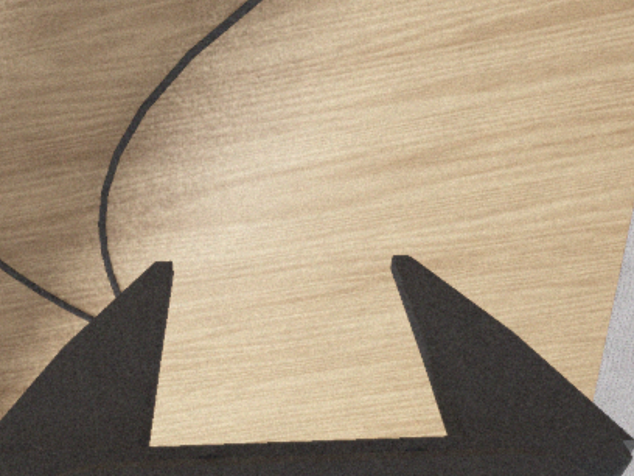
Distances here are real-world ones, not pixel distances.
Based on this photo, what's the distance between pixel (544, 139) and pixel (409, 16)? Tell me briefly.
distance from pixel (544, 139) to pixel (409, 16) is roughly 4.1 in

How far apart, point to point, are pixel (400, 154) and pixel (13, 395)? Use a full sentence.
Measured in 3D, the distance from pixel (400, 154) to pixel (13, 395) is 12.3 in.

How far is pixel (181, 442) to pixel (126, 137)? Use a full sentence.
A straight line from pixel (181, 442) to pixel (126, 137) would be 10.2 in long.

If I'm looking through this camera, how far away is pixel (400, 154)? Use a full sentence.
In this image, the depth of pixel (400, 154) is roughly 11.5 in.

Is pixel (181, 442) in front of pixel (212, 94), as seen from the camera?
No.

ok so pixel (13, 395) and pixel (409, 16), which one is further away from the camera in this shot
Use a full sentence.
Between pixel (409, 16) and pixel (13, 395), the one that lies farther from the camera is pixel (13, 395).

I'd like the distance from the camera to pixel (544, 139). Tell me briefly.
The camera is separated from pixel (544, 139) by 11.7 in.

